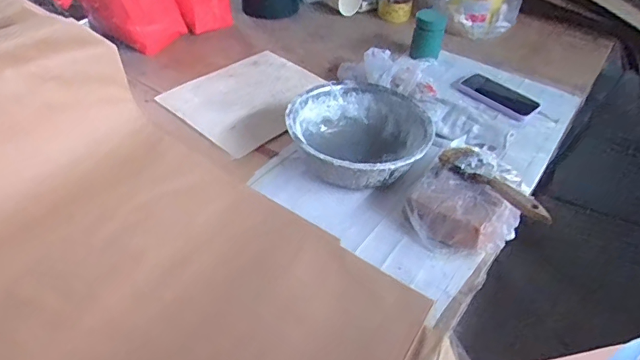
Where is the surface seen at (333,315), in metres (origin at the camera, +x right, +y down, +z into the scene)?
(0.016, 0.154, 0.527)

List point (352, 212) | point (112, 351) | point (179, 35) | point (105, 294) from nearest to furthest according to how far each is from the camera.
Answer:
point (112, 351) → point (105, 294) → point (352, 212) → point (179, 35)

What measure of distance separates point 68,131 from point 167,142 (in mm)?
126

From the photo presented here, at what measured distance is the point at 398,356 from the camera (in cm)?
50.9

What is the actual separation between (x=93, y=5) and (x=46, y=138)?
0.485 meters

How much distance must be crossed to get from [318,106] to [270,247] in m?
0.302

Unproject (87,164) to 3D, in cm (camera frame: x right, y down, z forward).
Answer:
(-29.3, -1.9, 58.6)

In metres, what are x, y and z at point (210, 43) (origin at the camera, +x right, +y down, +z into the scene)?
(-0.245, -0.305, 1.040)

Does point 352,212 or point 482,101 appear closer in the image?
point 352,212

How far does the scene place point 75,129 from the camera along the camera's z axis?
58.5 centimetres

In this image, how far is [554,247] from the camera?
996 millimetres

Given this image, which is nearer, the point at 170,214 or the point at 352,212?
the point at 170,214

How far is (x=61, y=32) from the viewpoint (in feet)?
1.851

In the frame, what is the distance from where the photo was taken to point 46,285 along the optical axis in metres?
0.485

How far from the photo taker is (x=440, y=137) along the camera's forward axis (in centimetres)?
79.1

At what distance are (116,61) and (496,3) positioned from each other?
827 mm

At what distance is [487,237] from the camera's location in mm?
588

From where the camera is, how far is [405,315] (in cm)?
54.6

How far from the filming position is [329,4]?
1.205 metres

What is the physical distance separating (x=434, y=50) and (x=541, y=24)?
27.3cm

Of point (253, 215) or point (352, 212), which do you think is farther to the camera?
point (352, 212)

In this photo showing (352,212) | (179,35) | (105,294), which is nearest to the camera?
(105,294)

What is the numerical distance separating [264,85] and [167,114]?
20.2cm
